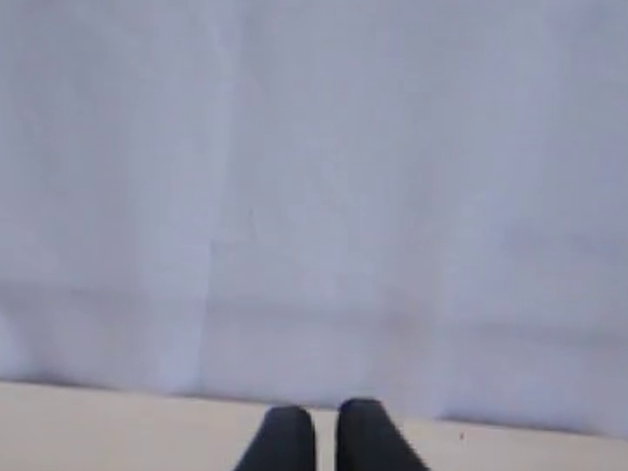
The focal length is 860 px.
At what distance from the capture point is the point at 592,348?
0.85m

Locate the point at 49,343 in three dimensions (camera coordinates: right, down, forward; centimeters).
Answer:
(-27.5, 11.2, 88.3)

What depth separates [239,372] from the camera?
88.9 cm

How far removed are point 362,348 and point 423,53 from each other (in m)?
0.30

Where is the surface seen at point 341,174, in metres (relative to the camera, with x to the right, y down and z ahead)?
(0.026, -0.056, 0.793)

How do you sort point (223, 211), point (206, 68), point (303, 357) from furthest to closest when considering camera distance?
point (303, 357) > point (223, 211) > point (206, 68)

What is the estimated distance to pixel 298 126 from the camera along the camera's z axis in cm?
77.6

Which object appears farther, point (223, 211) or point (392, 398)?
point (392, 398)

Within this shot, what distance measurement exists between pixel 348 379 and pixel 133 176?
0.30 meters

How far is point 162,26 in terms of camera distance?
0.74 meters

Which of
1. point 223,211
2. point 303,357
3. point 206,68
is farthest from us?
point 303,357

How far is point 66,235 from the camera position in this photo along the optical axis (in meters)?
0.83

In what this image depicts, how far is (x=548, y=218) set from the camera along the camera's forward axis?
2.629ft

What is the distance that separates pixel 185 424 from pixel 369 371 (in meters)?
0.20

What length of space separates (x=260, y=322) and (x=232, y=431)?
0.370 ft

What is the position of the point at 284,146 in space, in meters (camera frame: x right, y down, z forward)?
(-0.027, -0.081, 0.785)

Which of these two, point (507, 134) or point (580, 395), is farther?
point (580, 395)

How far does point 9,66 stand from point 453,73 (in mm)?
391

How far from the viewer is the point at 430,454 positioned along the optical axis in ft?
2.76

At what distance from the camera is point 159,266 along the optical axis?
2.760ft

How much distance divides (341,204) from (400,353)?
0.573 feet

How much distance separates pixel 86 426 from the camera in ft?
2.75
